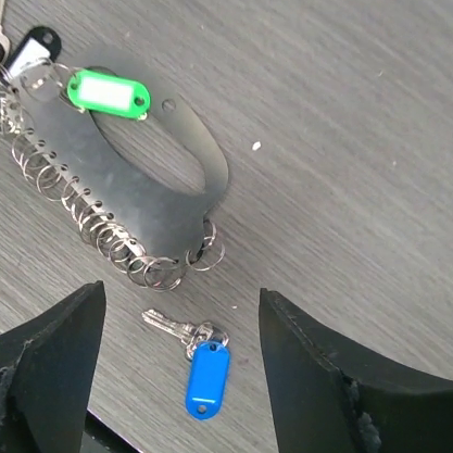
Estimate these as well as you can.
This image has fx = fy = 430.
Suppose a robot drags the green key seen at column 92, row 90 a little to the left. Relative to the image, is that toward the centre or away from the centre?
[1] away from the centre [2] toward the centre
1
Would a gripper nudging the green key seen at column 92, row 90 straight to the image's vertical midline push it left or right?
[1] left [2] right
2
